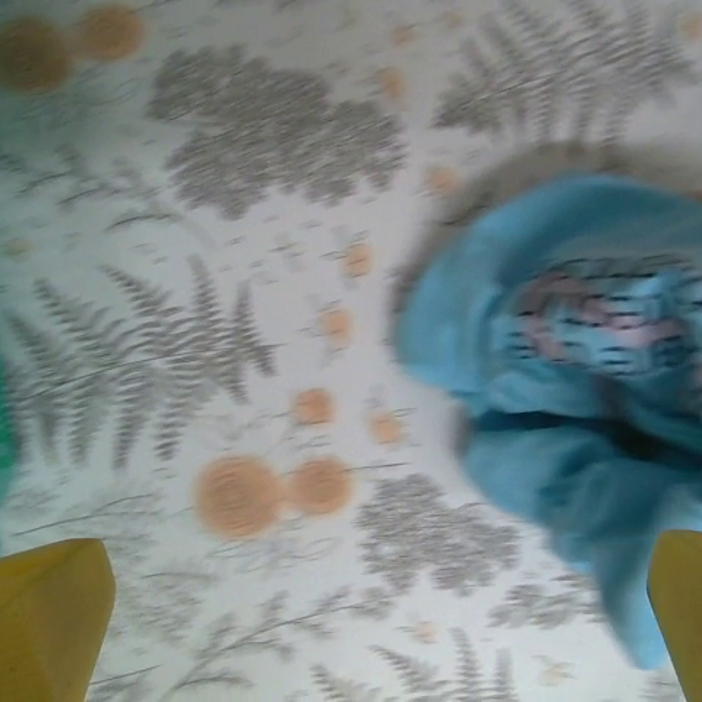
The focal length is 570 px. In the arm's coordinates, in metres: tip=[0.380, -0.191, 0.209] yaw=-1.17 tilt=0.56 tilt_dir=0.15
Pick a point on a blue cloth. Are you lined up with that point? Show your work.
Blue cloth: pixel (629, 335)
Going straight down, the gripper lands at: (319, 454)
Error right in the picture: about 0.114 m
Error up in the picture: about 0.049 m
Picture right, in the arm's axes = (cos(yaw), sin(yaw)) = (cos(-1.17), sin(-1.17)) = (0.390, -0.921)
Picture up, in the arm's axes = (-sin(yaw), cos(yaw)) = (0.921, 0.390)
Move = error right * picture right + error up * picture up = 0.114 * (0.390, -0.921) + 0.049 * (0.921, 0.390) = (0.090, -0.086) m
Target = tip + move = (0.380, -0.191) + (0.090, -0.086) = (0.470, -0.277) m
Length of the move = sqrt(0.090^2 + (-0.086)^2) = 0.124 m
Lined up (within 0.02 m)? 0.124 >= 0.02, so no
